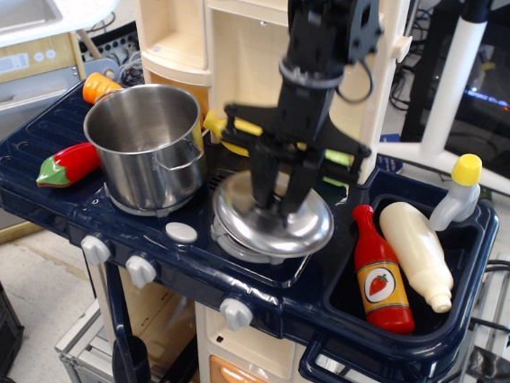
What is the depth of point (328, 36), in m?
0.30
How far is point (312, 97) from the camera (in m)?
0.33
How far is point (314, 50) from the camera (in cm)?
31.3
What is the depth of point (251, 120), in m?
0.36
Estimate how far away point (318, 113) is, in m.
0.34
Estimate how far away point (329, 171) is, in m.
0.37
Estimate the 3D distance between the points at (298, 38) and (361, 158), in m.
0.09
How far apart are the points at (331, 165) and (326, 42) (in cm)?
9.3
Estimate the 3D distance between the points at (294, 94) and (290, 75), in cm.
1.4
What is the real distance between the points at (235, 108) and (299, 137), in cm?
5.0
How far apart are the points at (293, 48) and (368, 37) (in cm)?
4.4
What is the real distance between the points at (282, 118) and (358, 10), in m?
0.09
